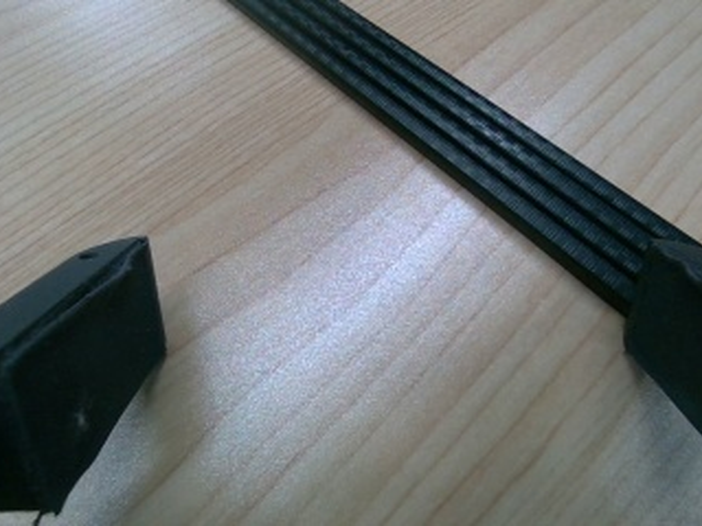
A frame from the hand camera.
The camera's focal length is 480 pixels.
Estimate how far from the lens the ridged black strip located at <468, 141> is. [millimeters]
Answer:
109 millimeters
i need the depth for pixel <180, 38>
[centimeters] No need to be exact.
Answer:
13 centimeters
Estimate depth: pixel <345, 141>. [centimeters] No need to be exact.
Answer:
11 centimeters
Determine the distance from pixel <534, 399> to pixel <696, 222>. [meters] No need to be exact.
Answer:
0.06 meters
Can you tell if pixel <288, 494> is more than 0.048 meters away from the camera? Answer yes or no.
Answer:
yes
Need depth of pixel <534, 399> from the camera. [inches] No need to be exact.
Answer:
4 inches
